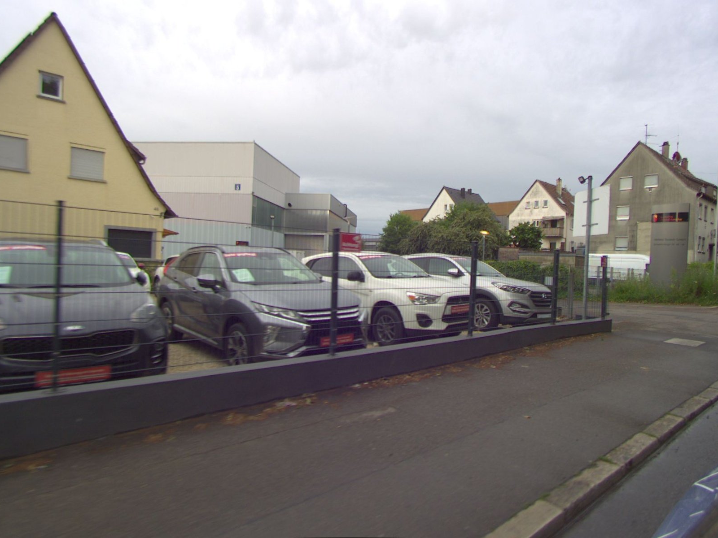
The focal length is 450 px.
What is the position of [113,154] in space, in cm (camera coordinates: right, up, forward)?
(-1029, 460, 1842)

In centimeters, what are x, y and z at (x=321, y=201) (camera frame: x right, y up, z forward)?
(-441, 762, 5246)

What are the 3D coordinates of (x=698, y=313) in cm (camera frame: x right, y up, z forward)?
(1015, -128, 1356)

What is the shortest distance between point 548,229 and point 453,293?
56368 mm

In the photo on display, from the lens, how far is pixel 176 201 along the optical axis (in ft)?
142

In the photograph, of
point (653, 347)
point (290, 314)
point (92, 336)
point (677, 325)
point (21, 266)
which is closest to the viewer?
point (92, 336)

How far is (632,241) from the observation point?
42.6m

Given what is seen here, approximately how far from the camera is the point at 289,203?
5293cm

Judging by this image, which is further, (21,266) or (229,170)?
(229,170)

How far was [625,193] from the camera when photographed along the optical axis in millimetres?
43024

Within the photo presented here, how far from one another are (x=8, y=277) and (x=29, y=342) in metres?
1.36

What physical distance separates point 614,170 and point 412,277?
144ft

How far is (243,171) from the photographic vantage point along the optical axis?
42.3 metres

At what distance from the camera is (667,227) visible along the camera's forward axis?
19.0m

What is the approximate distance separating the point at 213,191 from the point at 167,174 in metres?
5.07

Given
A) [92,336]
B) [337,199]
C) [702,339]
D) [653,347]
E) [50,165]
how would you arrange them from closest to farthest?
[92,336] < [653,347] < [702,339] < [50,165] < [337,199]

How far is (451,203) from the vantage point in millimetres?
70646

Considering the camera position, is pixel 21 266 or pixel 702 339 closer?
pixel 21 266

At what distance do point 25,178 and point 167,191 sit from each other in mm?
27767

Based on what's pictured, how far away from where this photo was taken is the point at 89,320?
3718 mm

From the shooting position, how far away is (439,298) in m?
7.12

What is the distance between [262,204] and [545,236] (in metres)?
30.7

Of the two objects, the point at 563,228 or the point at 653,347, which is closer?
the point at 653,347
